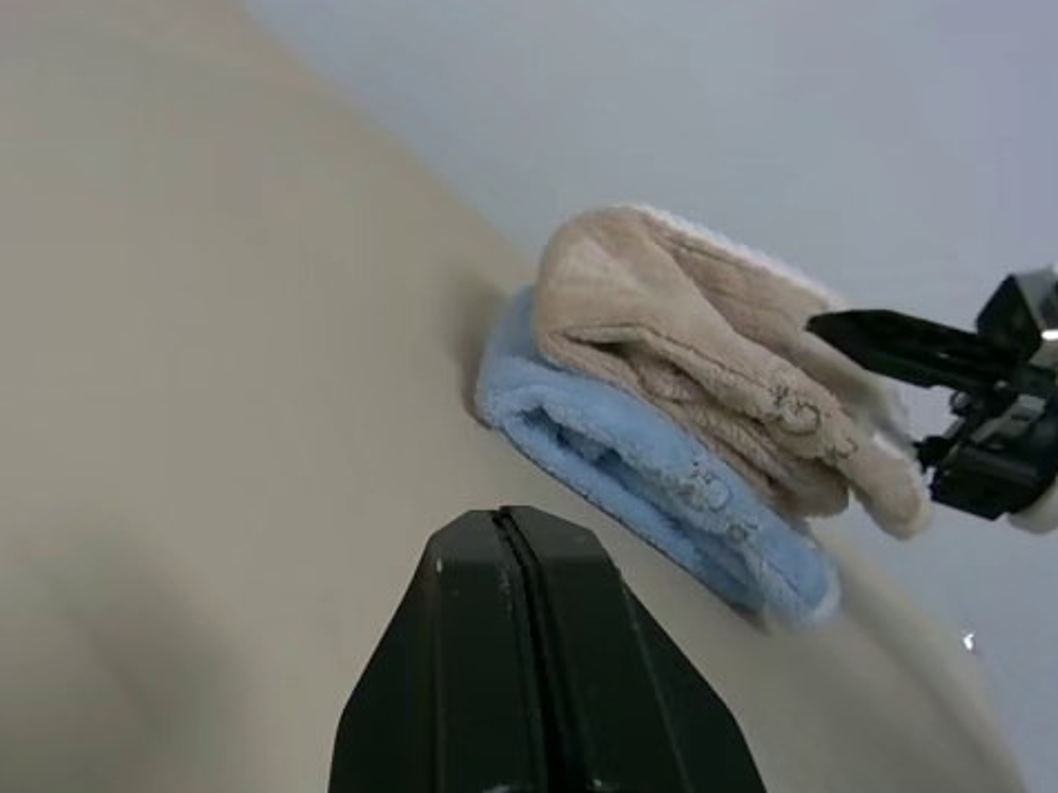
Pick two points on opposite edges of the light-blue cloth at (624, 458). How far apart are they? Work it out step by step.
Actual size ≈ 16.9 cm
Edges: (489, 338), (807, 621)
Apparent size = √((807 − 489)² + (621 − 338)²) = 426 px
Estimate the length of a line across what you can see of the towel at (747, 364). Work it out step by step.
Actual size ≈ 16.9 cm
Edges: (553, 236), (921, 478)
Apparent size = √((921 − 553)² + (478 − 236)²) = 440 px
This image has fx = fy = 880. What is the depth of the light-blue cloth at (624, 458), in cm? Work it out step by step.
Distance = focal length × actual size / apparent size = 880 × 16.9 / 426 = 34.9 cm
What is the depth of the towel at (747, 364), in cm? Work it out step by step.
Distance = focal length × actual size / apparent size = 880 × 16.9 / 440 = 33.8 cm
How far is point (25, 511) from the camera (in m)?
0.16
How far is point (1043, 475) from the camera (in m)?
0.32
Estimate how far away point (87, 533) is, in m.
0.17
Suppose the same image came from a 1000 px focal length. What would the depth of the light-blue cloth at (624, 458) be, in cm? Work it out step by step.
Distance = focal length × actual size / apparent size = 1000 × 16.9 / 426 = 39.7 cm
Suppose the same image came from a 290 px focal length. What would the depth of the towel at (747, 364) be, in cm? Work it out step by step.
Distance = focal length × actual size / apparent size = 290 × 16.9 / 440 = 11.1 cm
